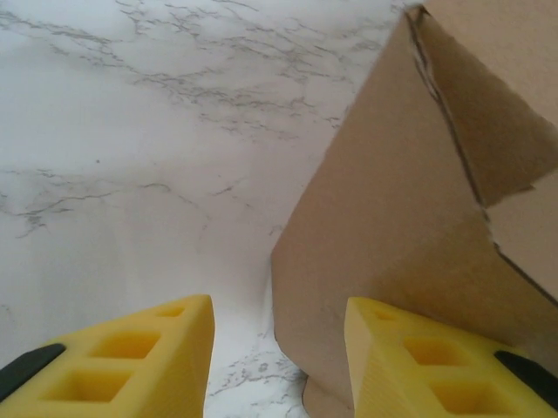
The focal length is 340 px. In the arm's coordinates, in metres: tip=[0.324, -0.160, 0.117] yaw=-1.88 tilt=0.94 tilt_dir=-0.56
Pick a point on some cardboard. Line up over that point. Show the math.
Cardboard: at (459, 67)
Spot straight below the gripper: (218, 328)
Error right in the image ≈ 0.020 m
Error up in the image ≈ 0.046 m
Image right, in the arm's axes = (cos(yaw), sin(yaw)) = (cos(-1.88), sin(-1.88)) = (-0.304, -0.953)
Image up, in the arm's axes = (-sin(yaw), cos(yaw)) = (0.953, -0.304)
Move = error right × image right + error up × image up = 0.020 × (-0.304, -0.953) + 0.046 × (0.953, -0.304) = (0.038, -0.033) m
Goal = tip + move = (0.324, -0.160) + (0.038, -0.033) = (0.362, -0.193) m
Distance to move = √(0.038² + (-0.033)²) = 0.050 m
Lined up before the move (within 0.02 m)? 0.050 ≥ 0.02, so no
